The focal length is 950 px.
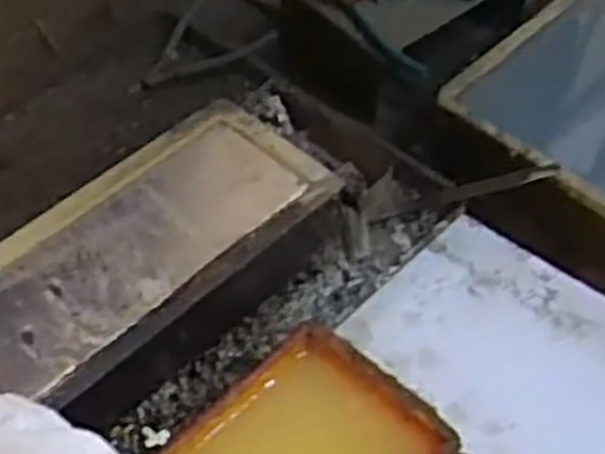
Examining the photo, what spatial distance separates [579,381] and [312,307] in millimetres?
212

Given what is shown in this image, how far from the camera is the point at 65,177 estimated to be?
83.2 centimetres

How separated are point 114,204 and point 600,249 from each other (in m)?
0.41

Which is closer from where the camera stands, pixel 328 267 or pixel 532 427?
pixel 532 427

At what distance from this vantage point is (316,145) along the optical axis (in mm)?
816

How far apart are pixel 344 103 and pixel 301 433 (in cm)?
37.9

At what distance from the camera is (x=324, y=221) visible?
2.479 feet

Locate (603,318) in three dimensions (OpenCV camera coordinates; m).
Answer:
(0.235, 0.071, 0.787)

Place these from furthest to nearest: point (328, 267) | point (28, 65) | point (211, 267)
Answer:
point (28, 65), point (328, 267), point (211, 267)

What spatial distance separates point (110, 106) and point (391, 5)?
0.949 feet

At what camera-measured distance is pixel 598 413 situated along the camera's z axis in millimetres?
758

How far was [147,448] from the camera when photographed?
26.82 inches

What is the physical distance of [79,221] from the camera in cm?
71.1

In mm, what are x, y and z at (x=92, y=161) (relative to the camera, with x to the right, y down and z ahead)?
(-190, -59, 843)

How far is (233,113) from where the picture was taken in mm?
798

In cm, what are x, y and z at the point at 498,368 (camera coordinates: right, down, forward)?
(14.7, 10.7, 75.1)

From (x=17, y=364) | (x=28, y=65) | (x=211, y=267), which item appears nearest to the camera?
(x=17, y=364)

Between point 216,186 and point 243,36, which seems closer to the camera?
point 216,186

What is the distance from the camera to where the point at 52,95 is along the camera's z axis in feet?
2.98

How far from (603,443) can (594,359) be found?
6.9cm

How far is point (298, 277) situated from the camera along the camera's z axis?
2.615 ft

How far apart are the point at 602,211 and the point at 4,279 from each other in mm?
477
